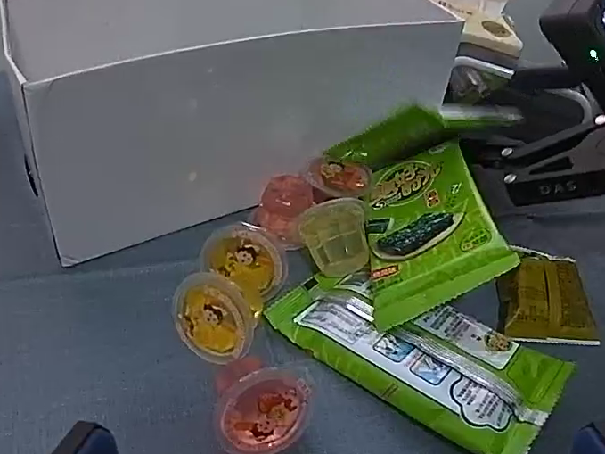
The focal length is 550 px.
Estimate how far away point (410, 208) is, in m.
0.321
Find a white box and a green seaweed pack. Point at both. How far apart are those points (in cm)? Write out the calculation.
White box: at (172, 82), depth ≈ 25.8 cm
Green seaweed pack: at (479, 388), depth ≈ 26.2 cm
Offset in the image plane ≈ 21.8 cm
Depth offset = 26.2 - 25.8 = 0.4 cm
Total distance = sqrt(offset in the image plane^2 + depth offset^2) = sqrt(21.8^2 + 0.4^2) = 21.8 cm
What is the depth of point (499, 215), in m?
0.396
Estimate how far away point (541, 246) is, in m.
0.381
